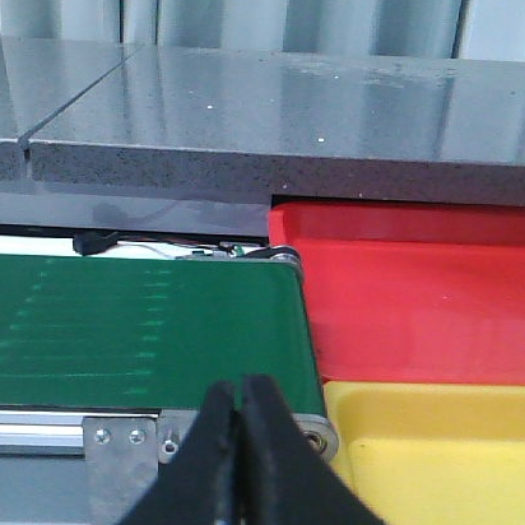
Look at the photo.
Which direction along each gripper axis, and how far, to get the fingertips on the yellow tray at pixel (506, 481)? 5.6 in right, 6.3 in down and 7.1 in forward
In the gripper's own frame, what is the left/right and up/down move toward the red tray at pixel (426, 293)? 5.9 in right and 5.4 in down
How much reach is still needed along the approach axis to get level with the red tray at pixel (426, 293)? about 14.6 in
